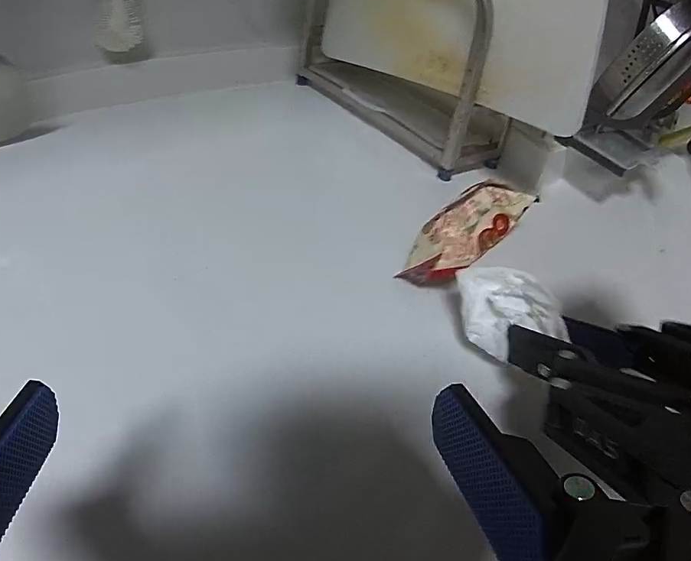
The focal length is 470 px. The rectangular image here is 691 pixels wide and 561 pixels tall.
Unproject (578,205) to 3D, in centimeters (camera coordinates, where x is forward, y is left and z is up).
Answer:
(40.3, -22.5, 6.5)

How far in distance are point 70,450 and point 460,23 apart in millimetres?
365

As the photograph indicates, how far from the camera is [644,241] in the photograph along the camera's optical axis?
0.388m

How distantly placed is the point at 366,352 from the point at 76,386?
0.137 meters

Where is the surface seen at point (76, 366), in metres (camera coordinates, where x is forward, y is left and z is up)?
(0.182, 0.118, -0.040)

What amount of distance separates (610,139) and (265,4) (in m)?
0.377

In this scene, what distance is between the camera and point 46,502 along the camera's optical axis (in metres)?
0.135

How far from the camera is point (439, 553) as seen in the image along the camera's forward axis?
0.160m

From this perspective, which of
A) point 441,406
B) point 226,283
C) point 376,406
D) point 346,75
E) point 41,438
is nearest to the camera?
point 41,438

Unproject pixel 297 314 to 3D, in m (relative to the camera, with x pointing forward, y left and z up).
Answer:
(0.237, 0.024, -0.017)

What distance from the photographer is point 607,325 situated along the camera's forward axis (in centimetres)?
28.5

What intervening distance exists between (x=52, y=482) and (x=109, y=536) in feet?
0.105

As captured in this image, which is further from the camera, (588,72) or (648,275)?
(648,275)

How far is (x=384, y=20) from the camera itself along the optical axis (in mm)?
371

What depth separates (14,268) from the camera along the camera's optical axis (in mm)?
212

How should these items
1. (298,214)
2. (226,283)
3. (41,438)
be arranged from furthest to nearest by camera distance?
(298,214)
(226,283)
(41,438)

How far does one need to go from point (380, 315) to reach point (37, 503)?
18.7 cm

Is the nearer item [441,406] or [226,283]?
[441,406]

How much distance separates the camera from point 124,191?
0.284 metres

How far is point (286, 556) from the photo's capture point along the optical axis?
0.149m

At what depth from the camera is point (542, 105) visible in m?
0.296

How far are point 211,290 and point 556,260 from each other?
0.246 meters

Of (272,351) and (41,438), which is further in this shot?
(272,351)
